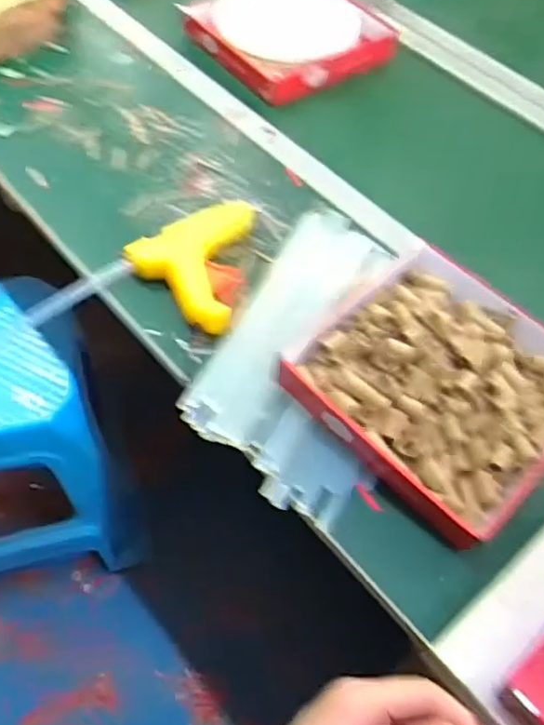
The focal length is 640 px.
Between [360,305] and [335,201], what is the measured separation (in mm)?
209

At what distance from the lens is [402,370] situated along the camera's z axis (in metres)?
0.601

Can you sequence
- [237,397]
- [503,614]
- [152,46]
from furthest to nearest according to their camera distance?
[152,46]
[237,397]
[503,614]

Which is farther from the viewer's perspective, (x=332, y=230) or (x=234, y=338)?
(x=332, y=230)

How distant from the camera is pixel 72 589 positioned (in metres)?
1.225

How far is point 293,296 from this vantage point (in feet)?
2.243

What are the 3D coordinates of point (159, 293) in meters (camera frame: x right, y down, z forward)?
(-0.122, -0.073, 0.698)

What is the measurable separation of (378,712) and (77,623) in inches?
41.24

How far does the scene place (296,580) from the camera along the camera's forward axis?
1.190 m

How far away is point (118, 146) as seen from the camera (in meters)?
0.861

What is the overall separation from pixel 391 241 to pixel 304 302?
0.140 m

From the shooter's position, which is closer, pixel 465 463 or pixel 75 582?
pixel 465 463

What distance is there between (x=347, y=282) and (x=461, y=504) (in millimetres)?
259

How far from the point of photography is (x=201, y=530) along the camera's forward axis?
1337 millimetres

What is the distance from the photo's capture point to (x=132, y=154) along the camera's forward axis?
0.862 metres

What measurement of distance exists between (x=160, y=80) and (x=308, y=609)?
3.024 ft

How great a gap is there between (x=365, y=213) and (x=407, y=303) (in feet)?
0.603

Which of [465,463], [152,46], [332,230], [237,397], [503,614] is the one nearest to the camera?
[503,614]

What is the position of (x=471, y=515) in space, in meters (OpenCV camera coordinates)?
(0.171, 0.131, 0.546)

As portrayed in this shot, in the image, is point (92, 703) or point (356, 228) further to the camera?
point (92, 703)

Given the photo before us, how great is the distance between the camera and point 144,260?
0.700 meters

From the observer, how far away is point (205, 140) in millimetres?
878

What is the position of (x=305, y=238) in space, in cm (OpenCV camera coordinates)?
(3.9, -14.3, 76.0)
